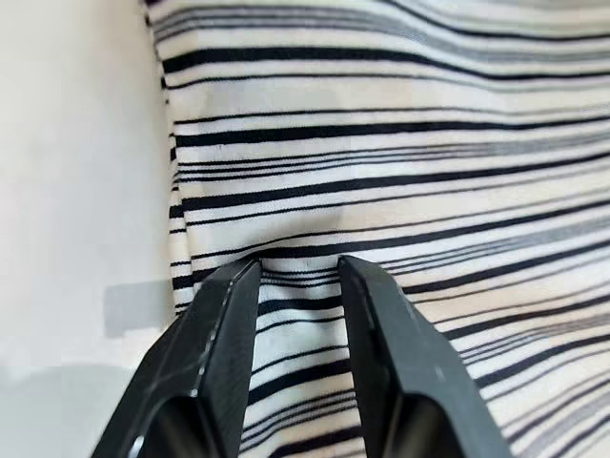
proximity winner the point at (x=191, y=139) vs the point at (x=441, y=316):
point at (x=191, y=139)
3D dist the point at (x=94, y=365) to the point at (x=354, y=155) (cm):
11.4
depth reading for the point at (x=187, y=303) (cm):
9.7
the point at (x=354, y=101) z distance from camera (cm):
9.9
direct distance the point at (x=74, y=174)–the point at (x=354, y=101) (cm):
9.6
